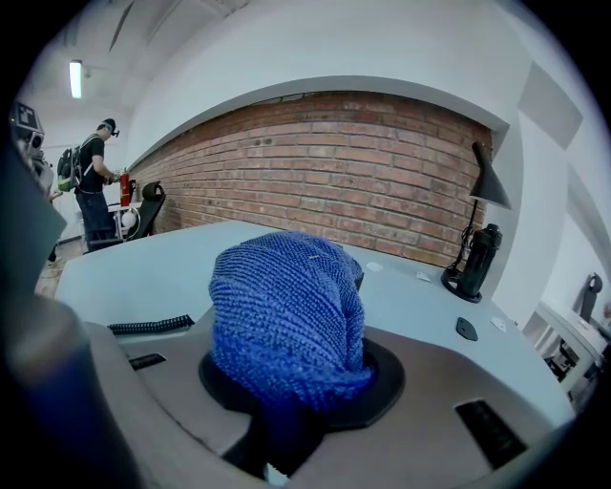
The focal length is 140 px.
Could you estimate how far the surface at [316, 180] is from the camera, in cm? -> Close to 60.5 cm.
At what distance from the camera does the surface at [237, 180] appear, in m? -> Maybe 0.757 m.
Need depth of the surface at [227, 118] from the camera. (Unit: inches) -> The camera is 27.4 in from the surface at [227, 118].
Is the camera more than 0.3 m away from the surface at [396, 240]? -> yes
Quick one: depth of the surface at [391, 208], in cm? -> The surface at [391, 208] sits about 52.6 cm away.
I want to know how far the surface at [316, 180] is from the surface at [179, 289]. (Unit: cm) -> Best guess: 60.4 cm.
